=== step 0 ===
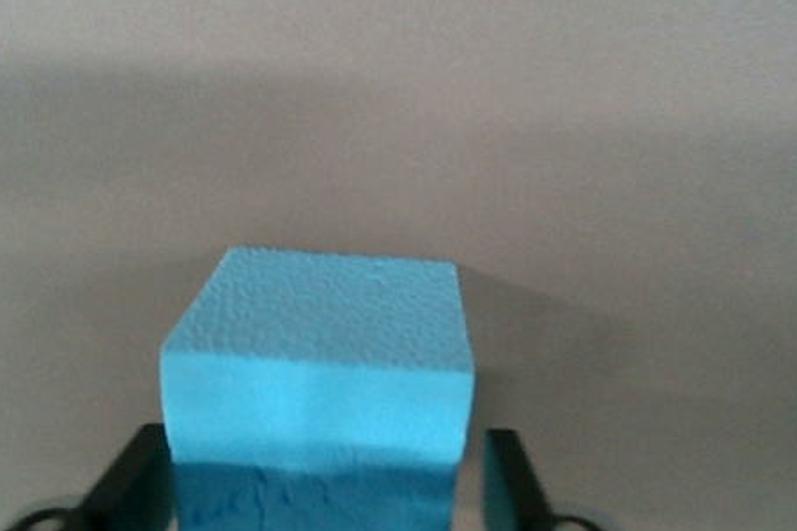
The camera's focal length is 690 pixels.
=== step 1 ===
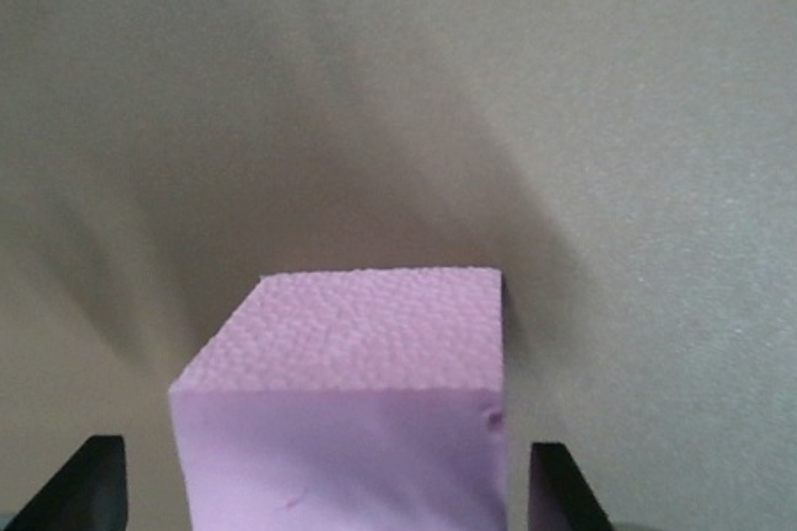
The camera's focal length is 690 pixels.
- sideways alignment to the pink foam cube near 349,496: Right by 0.6 centimeters
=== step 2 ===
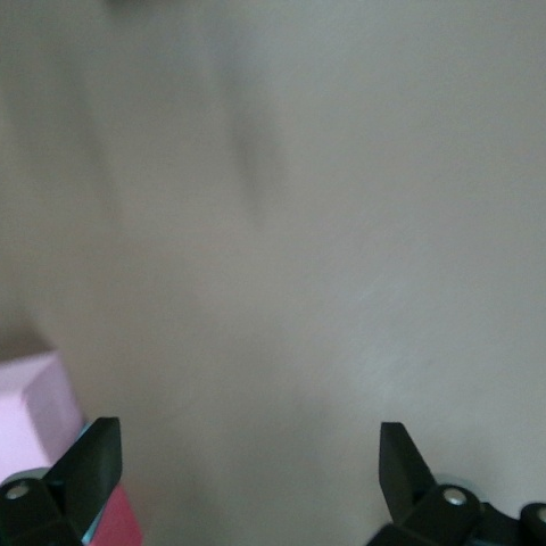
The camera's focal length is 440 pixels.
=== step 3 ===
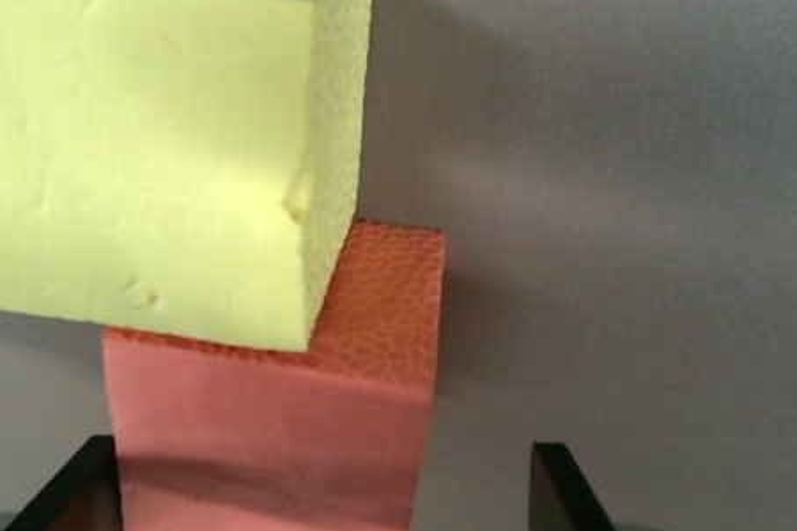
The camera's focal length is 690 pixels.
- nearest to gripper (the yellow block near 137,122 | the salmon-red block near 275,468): The salmon-red block
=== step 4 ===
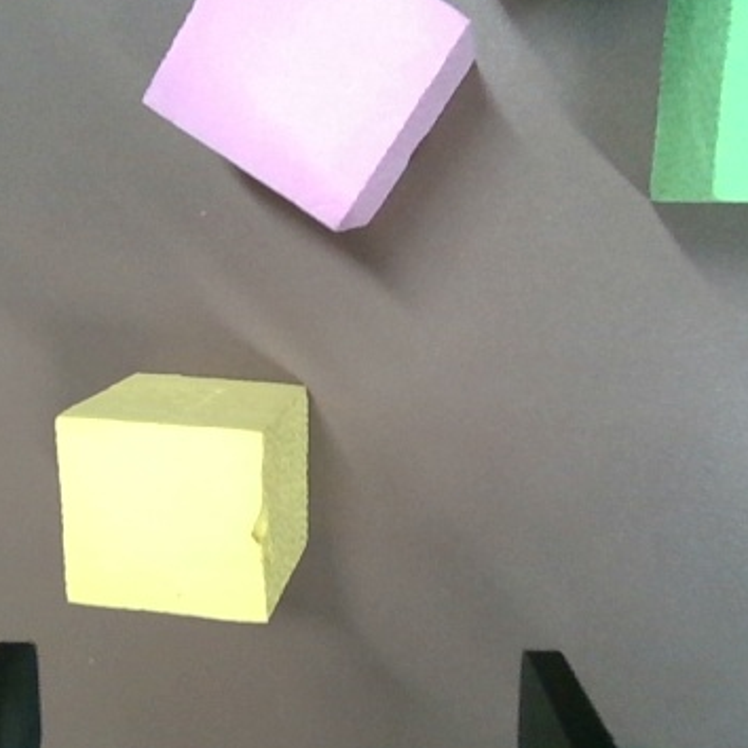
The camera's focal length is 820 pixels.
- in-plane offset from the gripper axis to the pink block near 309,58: Right by 0.5 centimeters; up by 13.9 centimeters
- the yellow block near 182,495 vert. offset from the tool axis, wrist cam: Up by 2.4 centimeters
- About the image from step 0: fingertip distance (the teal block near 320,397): 5.1 centimeters
